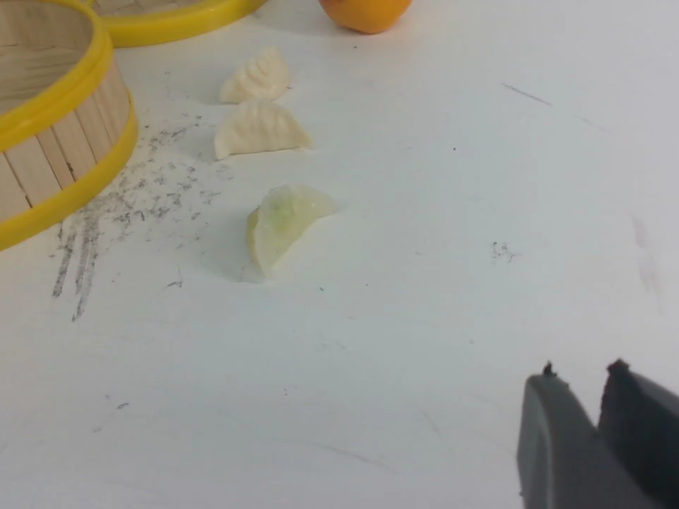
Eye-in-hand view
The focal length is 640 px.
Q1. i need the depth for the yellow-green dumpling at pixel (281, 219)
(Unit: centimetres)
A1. About 31.7 centimetres from the camera.

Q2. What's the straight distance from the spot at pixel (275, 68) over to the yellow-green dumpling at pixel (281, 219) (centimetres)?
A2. Straight line: 16.6 centimetres.

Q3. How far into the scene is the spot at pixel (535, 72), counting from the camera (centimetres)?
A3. 42.4 centimetres from the camera.

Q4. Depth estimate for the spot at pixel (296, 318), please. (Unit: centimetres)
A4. Roughly 28.7 centimetres.

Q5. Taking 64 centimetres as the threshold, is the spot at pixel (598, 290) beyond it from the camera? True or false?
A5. false

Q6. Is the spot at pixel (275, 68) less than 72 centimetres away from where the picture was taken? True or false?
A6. true

